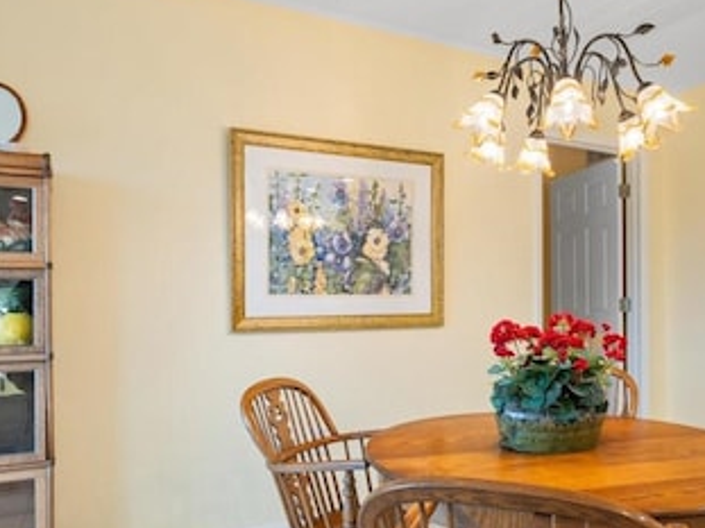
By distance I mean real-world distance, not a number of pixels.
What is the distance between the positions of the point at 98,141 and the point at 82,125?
0.09 meters

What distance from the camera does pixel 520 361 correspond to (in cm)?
176

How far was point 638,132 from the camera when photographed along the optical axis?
2.03 metres

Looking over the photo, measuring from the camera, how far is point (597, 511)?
872 mm

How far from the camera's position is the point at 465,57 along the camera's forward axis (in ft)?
12.1

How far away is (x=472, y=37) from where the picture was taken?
11.6 feet

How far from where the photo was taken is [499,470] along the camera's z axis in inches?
61.2

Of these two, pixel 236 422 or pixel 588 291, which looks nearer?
pixel 236 422

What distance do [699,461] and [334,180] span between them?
7.20 ft

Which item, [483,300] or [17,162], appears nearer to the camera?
[17,162]

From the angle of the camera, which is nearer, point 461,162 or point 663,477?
point 663,477

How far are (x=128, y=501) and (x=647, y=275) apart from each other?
11.3 feet

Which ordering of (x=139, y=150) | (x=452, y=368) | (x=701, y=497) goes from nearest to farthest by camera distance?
(x=701, y=497) < (x=139, y=150) < (x=452, y=368)

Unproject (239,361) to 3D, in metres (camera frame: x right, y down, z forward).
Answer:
(-0.53, 0.48, 3.03)

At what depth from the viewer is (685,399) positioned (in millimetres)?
4056

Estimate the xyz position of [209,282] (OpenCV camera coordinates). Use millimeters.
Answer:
(-653, 96, 3011)

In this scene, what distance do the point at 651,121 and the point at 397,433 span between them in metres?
1.31

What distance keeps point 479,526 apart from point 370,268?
2.42m

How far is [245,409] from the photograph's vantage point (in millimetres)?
2061

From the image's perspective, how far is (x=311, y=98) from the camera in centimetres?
327

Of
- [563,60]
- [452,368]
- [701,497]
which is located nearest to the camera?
[701,497]

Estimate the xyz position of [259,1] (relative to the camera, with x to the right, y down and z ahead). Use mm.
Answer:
(-429, -1260, 3185)

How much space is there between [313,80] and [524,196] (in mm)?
1441
